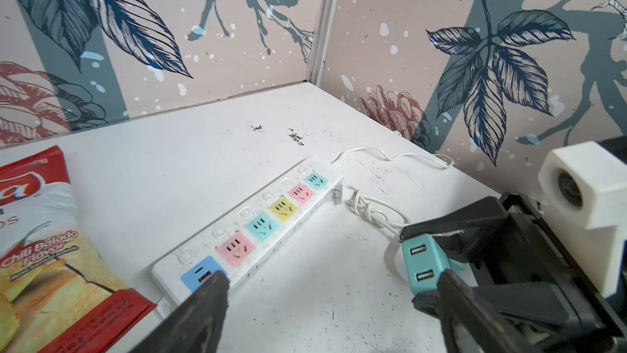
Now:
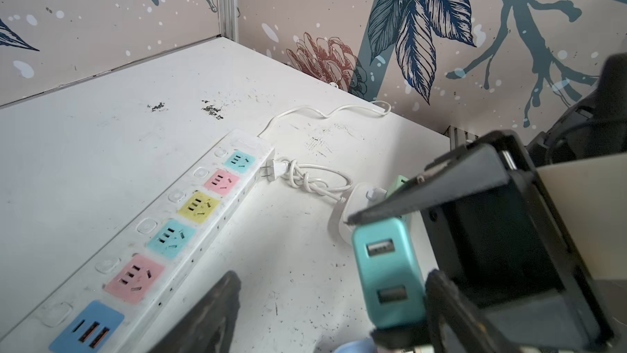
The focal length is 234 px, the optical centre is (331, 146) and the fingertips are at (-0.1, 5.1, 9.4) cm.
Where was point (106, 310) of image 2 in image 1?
[216, 265]
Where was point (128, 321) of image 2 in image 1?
[229, 277]
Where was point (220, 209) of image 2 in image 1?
[298, 214]
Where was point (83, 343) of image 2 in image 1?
[200, 283]
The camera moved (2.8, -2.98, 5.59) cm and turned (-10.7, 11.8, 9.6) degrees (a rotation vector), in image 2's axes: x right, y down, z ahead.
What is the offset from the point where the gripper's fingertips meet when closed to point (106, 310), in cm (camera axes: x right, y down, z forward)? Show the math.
Match in image 1: (216, 265)
Lens distortion: small
Corrected for the turn = (216, 265) rotated by (10.7, -11.8, -9.6) degrees = (182, 246)
Disparity in x = 182 - 106 = 76 px
Pixels from centre = 182 - 331 = -149 px
Depth = (focal length · move right - pixels from centre · move ahead) / disparity = (234 · 2.8 - (-149) · 5.59) / 76 = (655.2 - (-832.91)) / 76 = 1488.11 / 76 = 19.6 cm
Right of the camera ≈ -18.9 cm
Down from the camera ≈ 12.9 cm
From the fingertips = (right, down, depth) - fingertips = (-18.9, 12.9, 19.6) - (-0.1, 5.1, 9.4) = (-18.8, 7.8, 10.2) cm
Would the fingertips close on that exact spot? no
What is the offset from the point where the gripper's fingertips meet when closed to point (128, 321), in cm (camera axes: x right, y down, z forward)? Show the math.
Match in image 1: (229, 277)
Lens distortion: small
Corrected for the turn = (229, 277) rotated by (10.7, -11.8, -9.6) degrees = (200, 254)
Disparity in x = 200 - 128 = 72 px
Pixels from centre = 200 - 331 = -131 px
Depth = (focal length · move right - pixels from centre · move ahead) / disparity = (234 · 2.8 - (-131) · 5.59) / 72 = (655.2 - (-732.29)) / 72 = 1387.49 / 72 = 19.3 cm
Right of the camera ≈ -16.8 cm
Down from the camera ≈ 13.5 cm
From the fingertips = (right, down, depth) - fingertips = (-16.8, 13.5, 19.3) - (-0.1, 5.1, 9.4) = (-16.7, 8.4, 9.9) cm
Would the fingertips close on that exact spot? no
